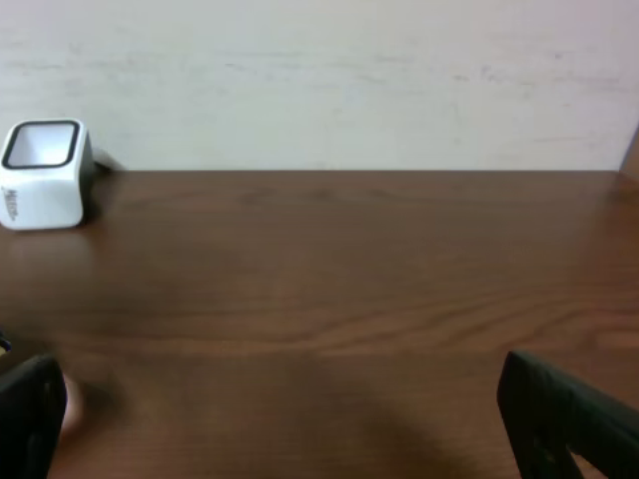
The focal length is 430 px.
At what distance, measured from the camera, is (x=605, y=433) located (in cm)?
7.2

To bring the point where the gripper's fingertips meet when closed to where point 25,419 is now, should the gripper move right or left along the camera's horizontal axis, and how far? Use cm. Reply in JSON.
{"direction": "left", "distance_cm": 4.4}

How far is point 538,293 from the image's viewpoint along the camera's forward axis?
404 mm

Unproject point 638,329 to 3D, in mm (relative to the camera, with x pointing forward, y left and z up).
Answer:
(373, -254, -72)

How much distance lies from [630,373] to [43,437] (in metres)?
0.377

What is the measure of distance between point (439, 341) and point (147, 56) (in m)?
0.457

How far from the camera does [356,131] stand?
1.940 feet

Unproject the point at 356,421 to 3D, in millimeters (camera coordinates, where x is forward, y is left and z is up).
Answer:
(274, -22, -114)

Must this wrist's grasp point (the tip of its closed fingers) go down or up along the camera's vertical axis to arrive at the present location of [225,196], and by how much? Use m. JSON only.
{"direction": "up", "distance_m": 0.088}

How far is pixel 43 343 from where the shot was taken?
0.991ft

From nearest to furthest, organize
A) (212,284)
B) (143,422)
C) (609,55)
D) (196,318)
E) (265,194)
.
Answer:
1. (143,422)
2. (196,318)
3. (212,284)
4. (265,194)
5. (609,55)

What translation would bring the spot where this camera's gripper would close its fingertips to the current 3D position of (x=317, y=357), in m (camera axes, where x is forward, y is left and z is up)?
(0.222, -0.008, -0.051)

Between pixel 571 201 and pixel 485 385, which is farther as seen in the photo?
pixel 571 201

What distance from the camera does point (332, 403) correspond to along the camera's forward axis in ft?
0.931

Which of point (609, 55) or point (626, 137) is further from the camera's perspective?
point (626, 137)

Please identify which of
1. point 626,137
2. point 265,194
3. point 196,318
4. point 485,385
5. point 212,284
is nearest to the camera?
point 485,385

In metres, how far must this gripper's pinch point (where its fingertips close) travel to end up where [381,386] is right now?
0.221

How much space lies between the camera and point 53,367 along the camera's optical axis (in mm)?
86

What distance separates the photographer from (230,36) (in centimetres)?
50.8

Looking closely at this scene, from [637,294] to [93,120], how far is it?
0.623 metres

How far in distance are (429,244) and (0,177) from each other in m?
0.442

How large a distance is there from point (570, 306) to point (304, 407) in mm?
255

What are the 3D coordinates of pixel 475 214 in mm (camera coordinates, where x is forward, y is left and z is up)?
(527, -181, 29)

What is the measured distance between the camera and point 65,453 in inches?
9.27

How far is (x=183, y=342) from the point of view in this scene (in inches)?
12.45

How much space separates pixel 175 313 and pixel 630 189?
2.021 feet

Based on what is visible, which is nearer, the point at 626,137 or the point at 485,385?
the point at 485,385
